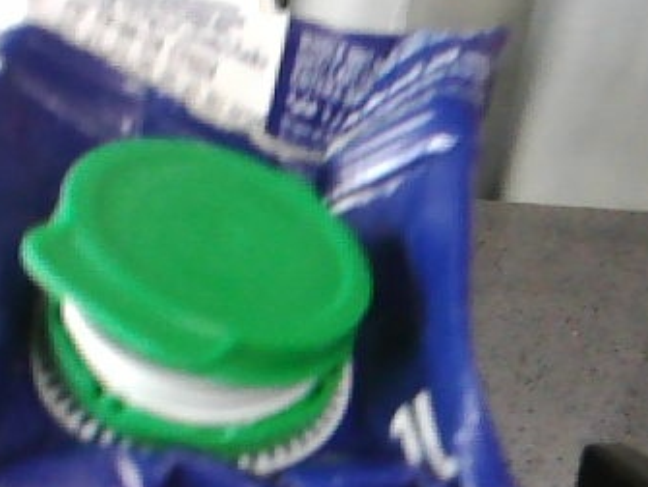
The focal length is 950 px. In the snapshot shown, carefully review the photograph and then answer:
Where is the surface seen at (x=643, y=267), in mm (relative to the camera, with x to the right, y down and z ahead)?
(162, 13, 504)

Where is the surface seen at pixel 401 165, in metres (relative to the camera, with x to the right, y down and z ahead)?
(0.008, -0.008, 0.103)

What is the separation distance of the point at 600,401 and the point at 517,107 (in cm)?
18.5

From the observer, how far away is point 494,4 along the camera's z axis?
51.7 cm

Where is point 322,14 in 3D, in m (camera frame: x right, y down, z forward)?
(-0.001, -0.108, 0.456)

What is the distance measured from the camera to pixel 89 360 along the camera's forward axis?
82 mm

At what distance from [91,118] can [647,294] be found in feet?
1.393

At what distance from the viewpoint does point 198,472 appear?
7.8 centimetres

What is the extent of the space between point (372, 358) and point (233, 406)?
0.016m

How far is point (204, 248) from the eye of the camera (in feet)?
0.279

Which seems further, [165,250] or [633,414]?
[633,414]

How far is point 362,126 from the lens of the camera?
0.365 ft

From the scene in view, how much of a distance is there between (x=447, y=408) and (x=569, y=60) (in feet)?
1.508

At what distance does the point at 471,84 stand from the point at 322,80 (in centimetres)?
1.8

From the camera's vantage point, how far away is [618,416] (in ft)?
1.295

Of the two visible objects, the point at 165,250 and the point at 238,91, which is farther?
the point at 238,91

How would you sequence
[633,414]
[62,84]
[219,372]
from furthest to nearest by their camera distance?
1. [633,414]
2. [62,84]
3. [219,372]

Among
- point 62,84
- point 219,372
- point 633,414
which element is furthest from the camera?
point 633,414

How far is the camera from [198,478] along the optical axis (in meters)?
0.078

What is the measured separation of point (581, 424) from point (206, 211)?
32.9 centimetres

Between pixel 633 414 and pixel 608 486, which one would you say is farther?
pixel 633 414

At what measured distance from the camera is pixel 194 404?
0.264 feet

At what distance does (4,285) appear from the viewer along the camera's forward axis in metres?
0.086
